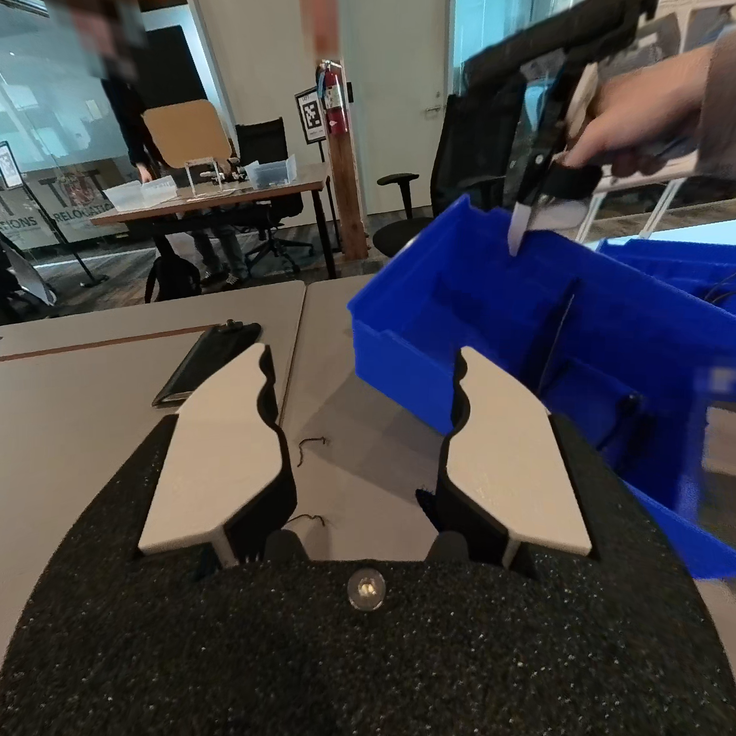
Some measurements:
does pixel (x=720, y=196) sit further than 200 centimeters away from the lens Yes.
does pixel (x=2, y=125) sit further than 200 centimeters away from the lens Yes.
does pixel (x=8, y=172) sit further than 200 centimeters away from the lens Yes.
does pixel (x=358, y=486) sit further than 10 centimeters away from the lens Yes.
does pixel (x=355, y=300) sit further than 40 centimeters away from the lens No.
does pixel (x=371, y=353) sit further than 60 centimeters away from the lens No.
